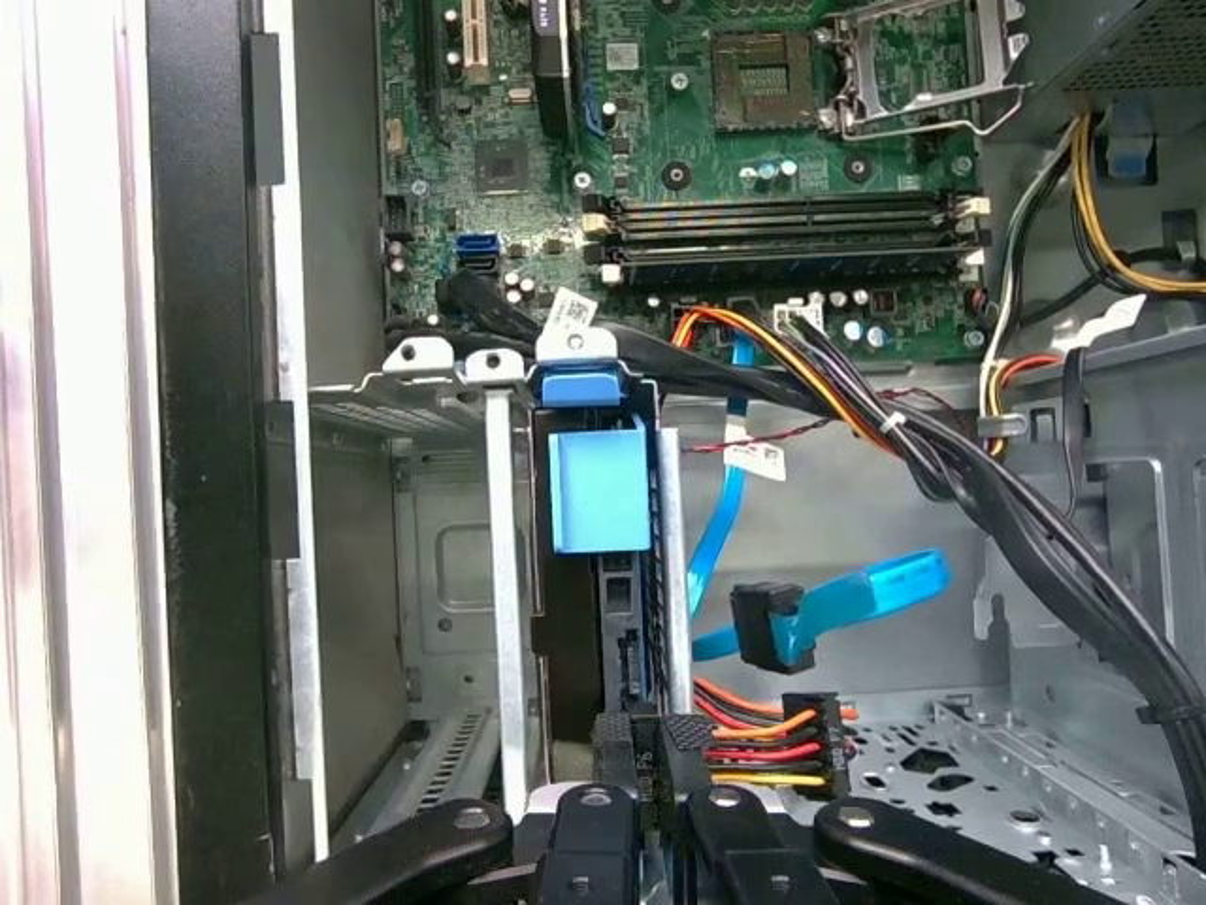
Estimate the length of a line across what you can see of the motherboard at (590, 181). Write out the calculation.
Actual span ≈ 24.3 cm
Edges: (383, 181), (977, 181)
Span in pixels = 977 − 383 = 594 px
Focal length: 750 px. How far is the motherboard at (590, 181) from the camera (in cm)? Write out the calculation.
Depth = focal length × actual span ÷ span in pixels = 750 × 24.3 ÷ 594 = 30.7 cm
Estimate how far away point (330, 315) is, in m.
0.231
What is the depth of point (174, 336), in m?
0.144
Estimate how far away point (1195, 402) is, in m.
0.203
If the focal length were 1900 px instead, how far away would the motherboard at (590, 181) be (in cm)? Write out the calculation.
Depth = focal length × actual span ÷ span in pixels = 1900 × 24.3 ÷ 594 = 77.7 cm
